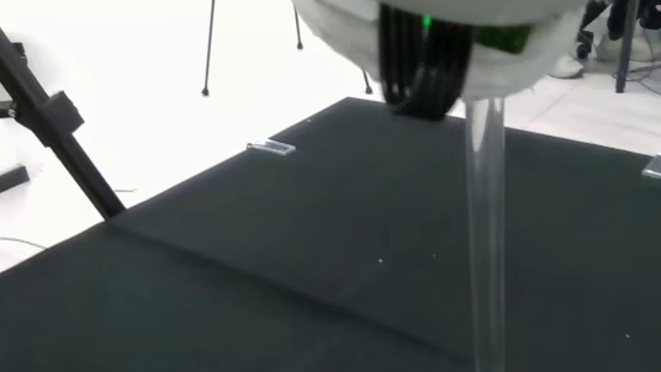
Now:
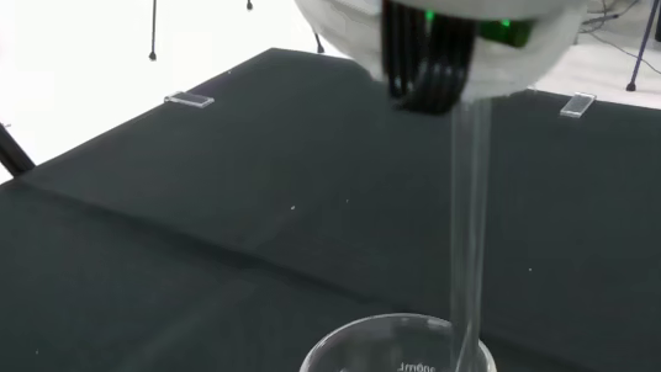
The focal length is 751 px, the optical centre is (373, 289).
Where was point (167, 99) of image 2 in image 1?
[249, 145]
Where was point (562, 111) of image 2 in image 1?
[644, 171]
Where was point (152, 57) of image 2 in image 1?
[205, 92]
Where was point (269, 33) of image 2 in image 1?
[319, 73]
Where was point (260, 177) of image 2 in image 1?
[346, 229]
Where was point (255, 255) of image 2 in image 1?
[346, 308]
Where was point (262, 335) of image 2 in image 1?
out of view
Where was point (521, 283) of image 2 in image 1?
[618, 351]
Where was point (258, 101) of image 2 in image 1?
[338, 151]
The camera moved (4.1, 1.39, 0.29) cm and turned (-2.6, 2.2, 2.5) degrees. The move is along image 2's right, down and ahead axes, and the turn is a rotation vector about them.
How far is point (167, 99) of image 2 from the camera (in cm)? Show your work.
Match in image 1: (249, 145)
Lens distortion: small
Without the rotation = (249, 145) rotated by (2.6, -2.2, -2.5) degrees = (211, 114)
Disparity in x = 211 - 167 = 44 px
Pixels from centre = 211 - 373 = -162 px
Depth = (focal length * move right - pixels from centre * move ahead) / disparity = (751 * 4.1 - (-162) * 0.29) / 44 = (3079.1 - (-46.98)) / 44 = 3126.08 / 44 = 71.0 cm
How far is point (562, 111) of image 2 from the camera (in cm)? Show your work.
Match in image 1: (644, 171)
Lens distortion: small
Without the rotation = (644, 171) rotated by (2.6, -2.2, -2.5) degrees = (608, 126)
Disparity in x = 608 - 562 = 46 px
Pixels from centre = 608 - 373 = 235 px
Depth = (focal length * move right - pixels from centre * move ahead) / disparity = (751 * 4.1 - 235 * 0.29) / 46 = (3079.1 - 68.15) / 46 = 3010.95 / 46 = 65.5 cm
